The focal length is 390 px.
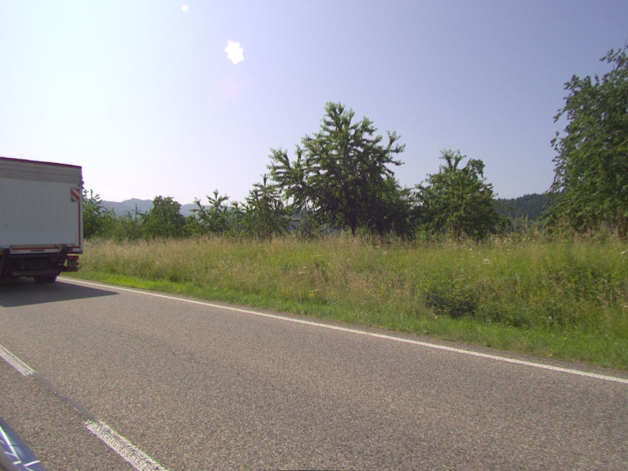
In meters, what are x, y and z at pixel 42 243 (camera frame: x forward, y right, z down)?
(10.23, -7.15, 0.21)

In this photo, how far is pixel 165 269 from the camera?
49.1 ft

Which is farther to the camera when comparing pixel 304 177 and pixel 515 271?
pixel 304 177

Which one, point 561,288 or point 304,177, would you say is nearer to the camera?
point 561,288

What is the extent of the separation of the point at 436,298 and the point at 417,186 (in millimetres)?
12949

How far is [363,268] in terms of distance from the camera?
10540 mm

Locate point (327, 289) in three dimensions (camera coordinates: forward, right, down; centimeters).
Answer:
(921, 31, 123)

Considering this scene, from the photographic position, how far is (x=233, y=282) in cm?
1108

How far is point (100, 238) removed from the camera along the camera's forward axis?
1156cm

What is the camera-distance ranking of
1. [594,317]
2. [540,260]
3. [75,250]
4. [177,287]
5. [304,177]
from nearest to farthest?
[594,317]
[540,260]
[75,250]
[177,287]
[304,177]

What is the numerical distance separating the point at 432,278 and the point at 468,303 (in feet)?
4.70

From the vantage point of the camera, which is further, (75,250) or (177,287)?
(177,287)

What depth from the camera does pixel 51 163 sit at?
34.6 ft

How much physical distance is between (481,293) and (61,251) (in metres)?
10.9

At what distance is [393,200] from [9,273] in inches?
693

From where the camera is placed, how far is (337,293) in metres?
9.12

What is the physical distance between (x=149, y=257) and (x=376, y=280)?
38.5 ft

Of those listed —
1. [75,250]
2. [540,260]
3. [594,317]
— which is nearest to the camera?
[594,317]

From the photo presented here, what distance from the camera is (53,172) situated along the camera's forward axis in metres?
10.6

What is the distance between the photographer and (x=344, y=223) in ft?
75.3

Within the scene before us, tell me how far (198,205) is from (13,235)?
2143 cm

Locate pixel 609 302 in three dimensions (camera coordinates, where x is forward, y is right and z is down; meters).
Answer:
(6.81, 5.11, 1.13)

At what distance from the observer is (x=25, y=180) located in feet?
32.9
